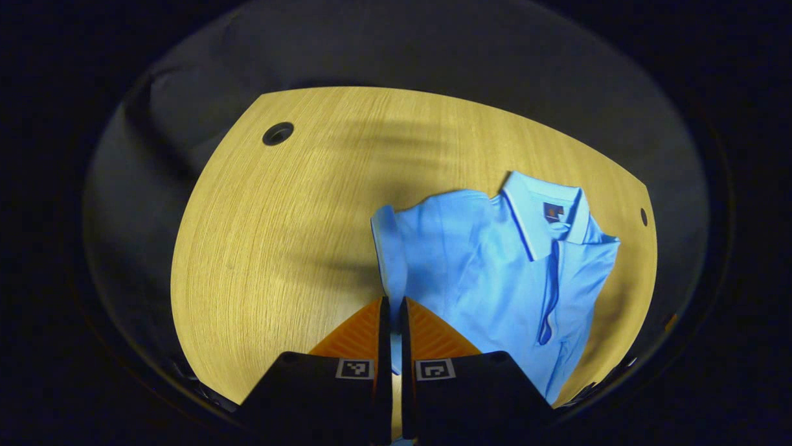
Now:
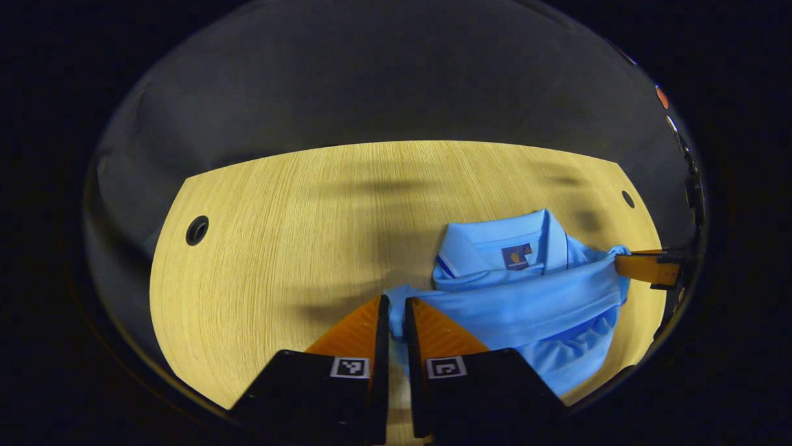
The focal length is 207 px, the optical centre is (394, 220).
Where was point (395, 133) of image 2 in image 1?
[480, 96]
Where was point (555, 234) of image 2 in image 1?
[582, 211]
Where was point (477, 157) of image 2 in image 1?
[537, 133]
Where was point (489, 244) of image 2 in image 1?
[537, 195]
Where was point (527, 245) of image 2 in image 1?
[561, 207]
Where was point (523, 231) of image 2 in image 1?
[561, 196]
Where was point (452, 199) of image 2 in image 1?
[515, 157]
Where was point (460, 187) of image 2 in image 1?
[521, 150]
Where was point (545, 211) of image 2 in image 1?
[579, 189]
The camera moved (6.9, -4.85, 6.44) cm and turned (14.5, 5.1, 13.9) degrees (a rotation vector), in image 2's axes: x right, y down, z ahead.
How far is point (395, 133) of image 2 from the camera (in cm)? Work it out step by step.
Same point in image 1: (480, 96)
Lens distortion: too large to triangulate
Depth by eye ≈ 29.2 cm
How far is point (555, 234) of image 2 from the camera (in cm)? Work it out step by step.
Same point in image 1: (582, 211)
Lens distortion: too large to triangulate
Depth by eye ≈ 20.2 cm
